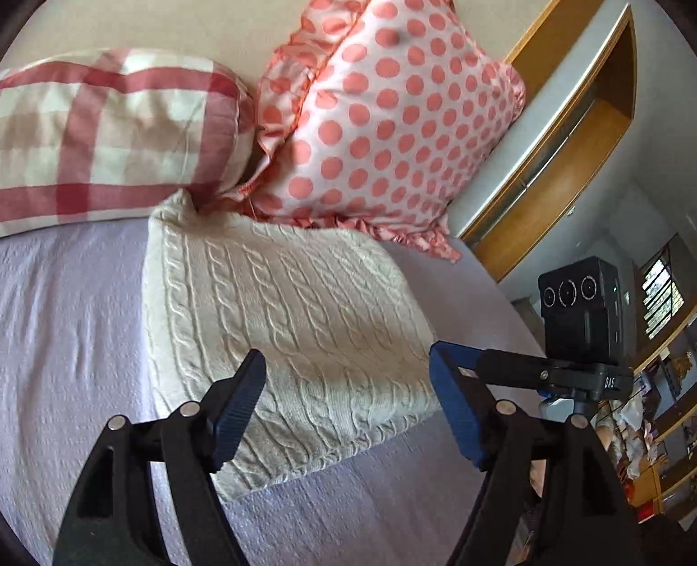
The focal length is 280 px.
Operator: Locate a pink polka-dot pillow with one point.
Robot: (386, 125)
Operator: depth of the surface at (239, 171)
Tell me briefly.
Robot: From the viewpoint of this photo, the surface at (239, 171) is 25.0 cm away.
